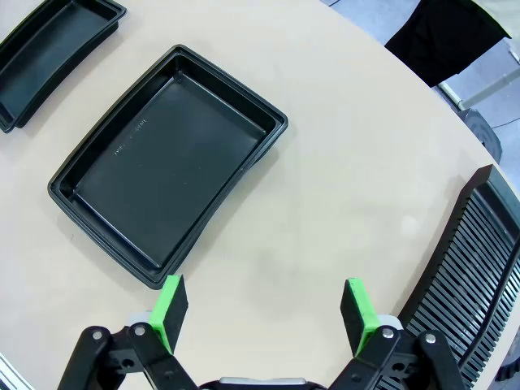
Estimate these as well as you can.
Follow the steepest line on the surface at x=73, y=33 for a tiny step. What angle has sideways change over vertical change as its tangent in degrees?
90°
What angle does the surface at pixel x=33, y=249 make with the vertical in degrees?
90°
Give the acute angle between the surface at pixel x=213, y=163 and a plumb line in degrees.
89°
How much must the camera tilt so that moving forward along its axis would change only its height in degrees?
13°
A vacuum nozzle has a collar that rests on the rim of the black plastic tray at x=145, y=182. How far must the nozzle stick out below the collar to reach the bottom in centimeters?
3.1 cm
